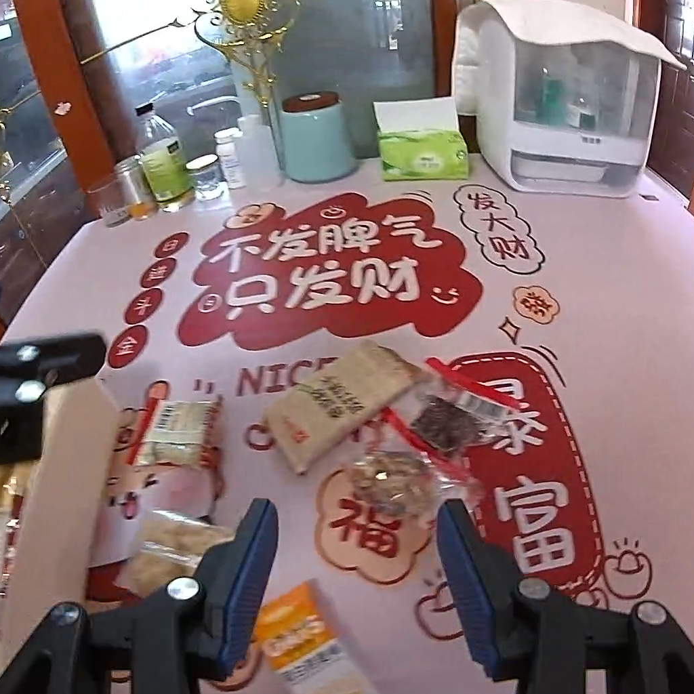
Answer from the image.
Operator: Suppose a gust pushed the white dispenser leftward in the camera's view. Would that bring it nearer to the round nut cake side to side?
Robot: Yes.
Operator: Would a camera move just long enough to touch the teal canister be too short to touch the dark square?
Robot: No.
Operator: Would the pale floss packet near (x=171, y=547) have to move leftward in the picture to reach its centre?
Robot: No.
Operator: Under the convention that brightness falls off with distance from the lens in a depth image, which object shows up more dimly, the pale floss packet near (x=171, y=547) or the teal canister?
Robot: The teal canister.
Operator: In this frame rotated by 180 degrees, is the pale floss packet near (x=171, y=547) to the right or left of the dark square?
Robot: Right.
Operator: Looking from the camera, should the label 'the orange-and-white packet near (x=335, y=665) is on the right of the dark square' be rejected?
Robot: Yes.
